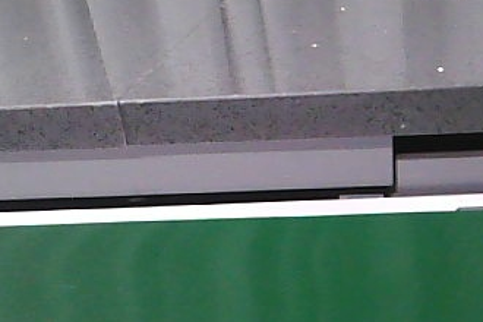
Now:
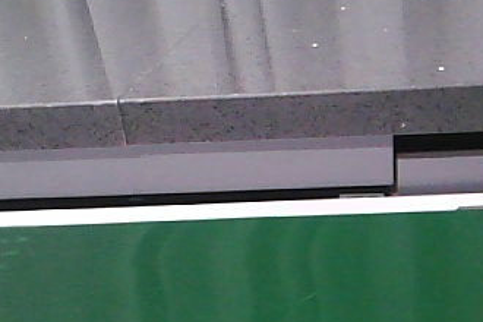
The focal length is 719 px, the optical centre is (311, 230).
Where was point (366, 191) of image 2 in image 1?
[366, 191]
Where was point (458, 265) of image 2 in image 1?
[458, 266]
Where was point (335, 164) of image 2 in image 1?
[335, 165]
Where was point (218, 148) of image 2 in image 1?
[218, 149]
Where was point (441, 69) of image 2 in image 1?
[440, 70]
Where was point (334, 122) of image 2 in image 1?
[334, 122]
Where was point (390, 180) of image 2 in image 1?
[389, 181]
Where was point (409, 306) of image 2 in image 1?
[408, 306]
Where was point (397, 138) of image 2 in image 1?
[396, 139]
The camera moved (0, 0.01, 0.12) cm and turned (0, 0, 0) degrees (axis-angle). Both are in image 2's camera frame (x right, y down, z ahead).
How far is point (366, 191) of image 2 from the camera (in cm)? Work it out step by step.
Same point in image 1: (366, 191)
Lens distortion: small
Without the rotation = (366, 191) rotated by (0, 0, 0) degrees = (366, 191)
Shift in x = 366 - 366 = 0 px, too small to triangulate
Depth by eye ≈ 62.2 cm
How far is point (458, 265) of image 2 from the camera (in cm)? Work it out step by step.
Same point in image 1: (458, 266)
Lens distortion: small
Without the rotation = (458, 266) rotated by (0, 0, 0) degrees = (458, 266)
Shift in y = 266 - 265 = 1 px, too small to triangulate
Depth by eye ≈ 36.9 cm
